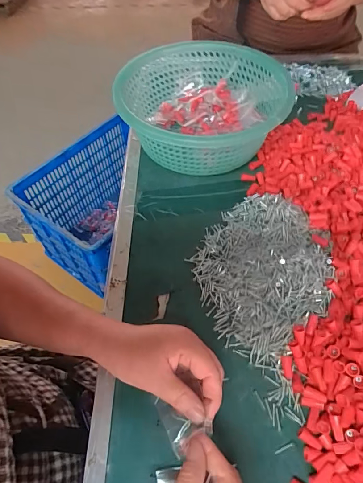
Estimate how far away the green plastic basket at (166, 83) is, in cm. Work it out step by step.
Endpoints: (113, 101), (295, 101)
True size ≈ 30.4 cm
Size in pixels = 295 - 113 = 182 px
Focal length ≈ 340 px
Distance = focal length · true size / size in pixels = 340 · 30.4 / 182 = 56.8 cm
